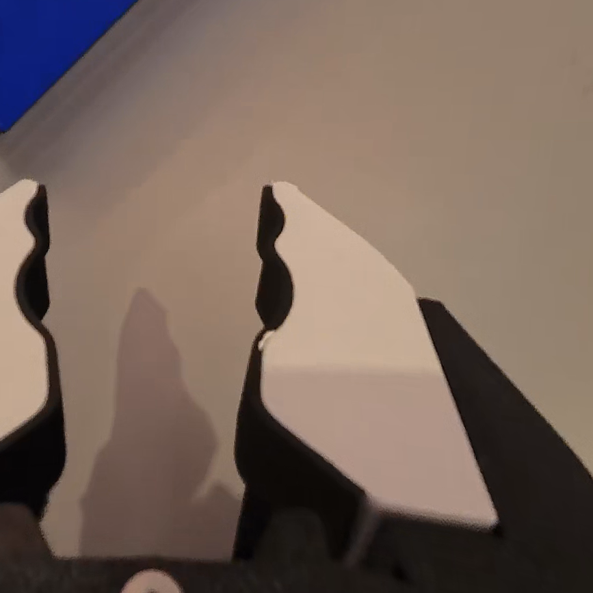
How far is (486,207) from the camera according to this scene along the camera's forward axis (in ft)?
0.67

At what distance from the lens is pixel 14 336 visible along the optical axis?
7.6cm

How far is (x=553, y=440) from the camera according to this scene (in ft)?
0.27

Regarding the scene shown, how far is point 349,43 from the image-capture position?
237 mm

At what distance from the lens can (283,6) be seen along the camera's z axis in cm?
25.3

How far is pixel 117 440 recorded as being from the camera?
0.684 feet

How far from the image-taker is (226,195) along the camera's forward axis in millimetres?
230

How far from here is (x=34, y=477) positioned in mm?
69
